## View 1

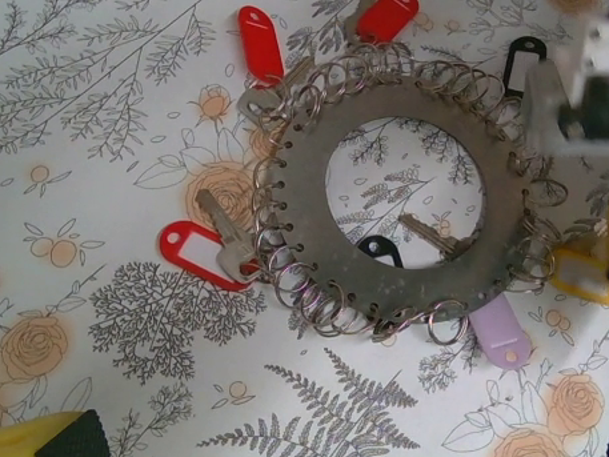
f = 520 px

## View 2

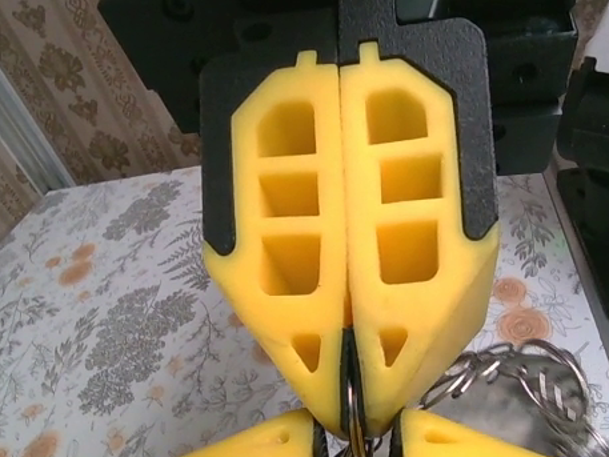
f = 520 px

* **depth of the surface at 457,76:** 8.8 cm.
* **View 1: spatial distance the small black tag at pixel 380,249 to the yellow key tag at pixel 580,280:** 10.7 cm.
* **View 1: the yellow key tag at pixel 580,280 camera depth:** 25.8 cm.
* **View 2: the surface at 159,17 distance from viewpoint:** 11.0 cm.
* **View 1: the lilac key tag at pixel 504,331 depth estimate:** 24.0 cm.
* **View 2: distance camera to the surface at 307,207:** 9.5 cm.
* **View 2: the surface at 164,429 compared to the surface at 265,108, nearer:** The surface at 265,108.
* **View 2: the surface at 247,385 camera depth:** 41.7 cm.
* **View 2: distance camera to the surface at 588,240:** 41.6 cm.
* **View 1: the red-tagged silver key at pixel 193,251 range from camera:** 25.1 cm.
